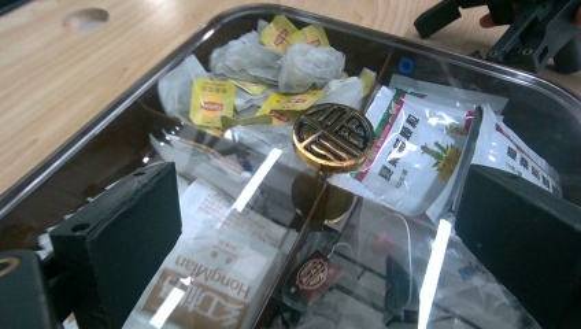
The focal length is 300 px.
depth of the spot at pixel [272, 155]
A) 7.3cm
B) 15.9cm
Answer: B
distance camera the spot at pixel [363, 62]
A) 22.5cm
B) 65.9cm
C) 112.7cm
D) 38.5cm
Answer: A
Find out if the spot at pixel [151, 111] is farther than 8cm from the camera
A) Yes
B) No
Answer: A
